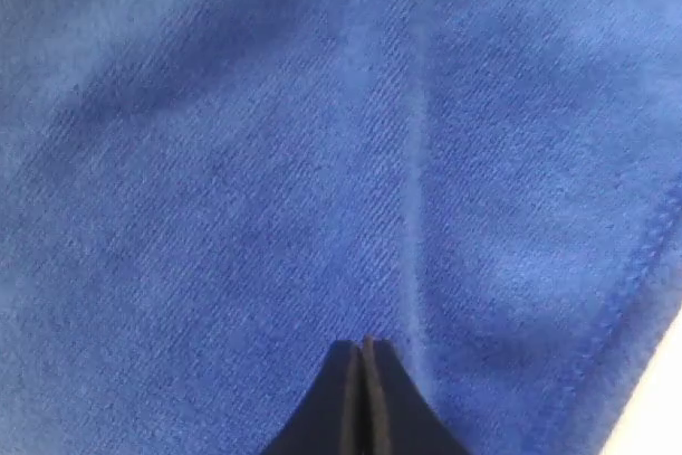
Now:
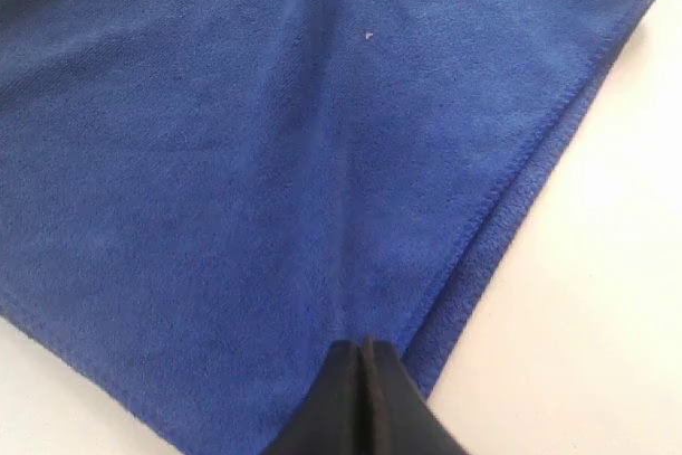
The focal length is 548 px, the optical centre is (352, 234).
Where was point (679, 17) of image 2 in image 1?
out of view
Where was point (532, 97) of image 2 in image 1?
out of view
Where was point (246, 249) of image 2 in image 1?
[256, 240]
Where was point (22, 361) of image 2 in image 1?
out of view
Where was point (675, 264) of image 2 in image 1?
out of view
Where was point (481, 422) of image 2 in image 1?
out of view
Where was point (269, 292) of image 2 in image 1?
[300, 311]
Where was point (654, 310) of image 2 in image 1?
out of view
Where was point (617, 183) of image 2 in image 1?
out of view
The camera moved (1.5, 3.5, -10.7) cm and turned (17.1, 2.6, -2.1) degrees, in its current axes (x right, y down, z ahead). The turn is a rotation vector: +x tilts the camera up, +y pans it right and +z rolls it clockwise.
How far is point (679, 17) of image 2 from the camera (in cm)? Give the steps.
Same point in image 1: out of view, so can't triangulate
Depth ≈ 32.1 cm
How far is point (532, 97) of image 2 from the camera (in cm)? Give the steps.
Same point in image 1: out of view, so can't triangulate
Depth ≈ 28.1 cm
